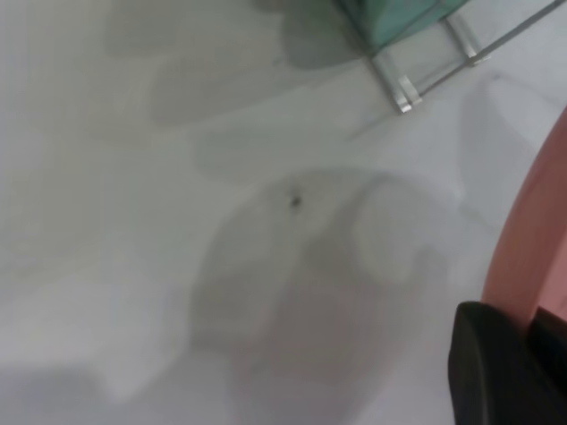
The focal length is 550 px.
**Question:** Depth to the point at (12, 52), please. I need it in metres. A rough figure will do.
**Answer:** Approximately 0.23 m.

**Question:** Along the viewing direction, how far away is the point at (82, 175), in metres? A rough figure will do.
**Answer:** Approximately 0.23 m.

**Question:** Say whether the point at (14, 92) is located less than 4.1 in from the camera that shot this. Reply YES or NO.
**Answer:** NO.

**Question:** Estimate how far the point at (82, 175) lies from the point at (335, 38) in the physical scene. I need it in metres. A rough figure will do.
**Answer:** Approximately 0.17 m.

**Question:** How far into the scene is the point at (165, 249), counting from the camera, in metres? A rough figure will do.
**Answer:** Approximately 0.24 m.

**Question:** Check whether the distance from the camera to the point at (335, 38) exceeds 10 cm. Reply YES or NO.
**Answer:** YES.

